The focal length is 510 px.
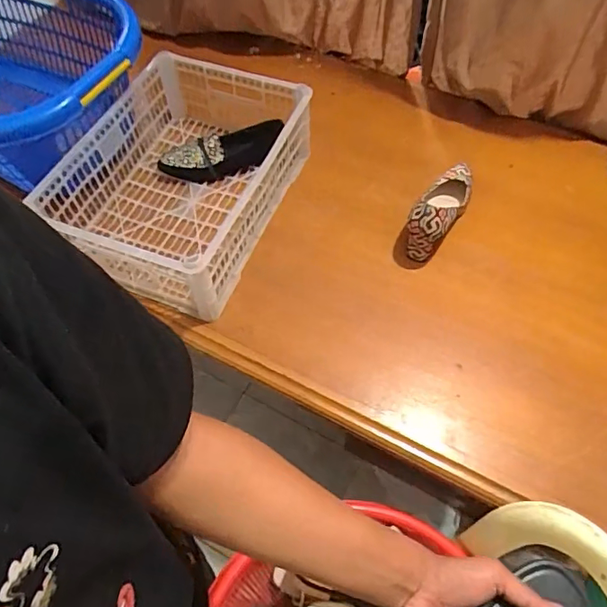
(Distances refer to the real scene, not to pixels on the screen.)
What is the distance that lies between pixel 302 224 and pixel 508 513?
0.59 metres

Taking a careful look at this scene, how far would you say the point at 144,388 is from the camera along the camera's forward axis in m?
0.33

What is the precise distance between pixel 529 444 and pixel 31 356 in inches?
26.51

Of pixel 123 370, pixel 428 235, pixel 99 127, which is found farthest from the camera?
pixel 99 127

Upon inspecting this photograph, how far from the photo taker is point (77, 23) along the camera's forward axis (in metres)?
1.01

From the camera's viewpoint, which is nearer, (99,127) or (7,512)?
(7,512)

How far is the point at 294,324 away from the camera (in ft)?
2.73

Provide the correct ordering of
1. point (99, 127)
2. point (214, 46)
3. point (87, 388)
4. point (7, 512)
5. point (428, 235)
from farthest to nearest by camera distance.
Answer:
point (214, 46) > point (99, 127) > point (428, 235) > point (87, 388) > point (7, 512)

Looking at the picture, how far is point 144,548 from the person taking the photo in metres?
0.35

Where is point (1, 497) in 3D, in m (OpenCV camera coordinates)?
(-0.128, 0.082, 0.215)

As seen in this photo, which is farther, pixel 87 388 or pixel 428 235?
pixel 428 235

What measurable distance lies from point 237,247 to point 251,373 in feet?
0.70

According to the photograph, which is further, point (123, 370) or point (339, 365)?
point (339, 365)

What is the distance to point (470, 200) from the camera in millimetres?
934

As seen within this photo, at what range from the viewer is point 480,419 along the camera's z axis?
737 millimetres

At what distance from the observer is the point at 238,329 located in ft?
2.71

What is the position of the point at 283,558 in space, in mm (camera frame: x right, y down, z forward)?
(-17, 213, 424)

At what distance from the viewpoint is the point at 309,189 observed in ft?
3.32

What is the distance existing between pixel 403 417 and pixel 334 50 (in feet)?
2.90

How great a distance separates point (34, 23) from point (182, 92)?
34.7cm

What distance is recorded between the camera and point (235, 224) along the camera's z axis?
0.84 m

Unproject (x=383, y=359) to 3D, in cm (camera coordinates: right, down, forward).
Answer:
(12.4, 8.7, 78.5)

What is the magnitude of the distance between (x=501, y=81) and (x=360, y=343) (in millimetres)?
587
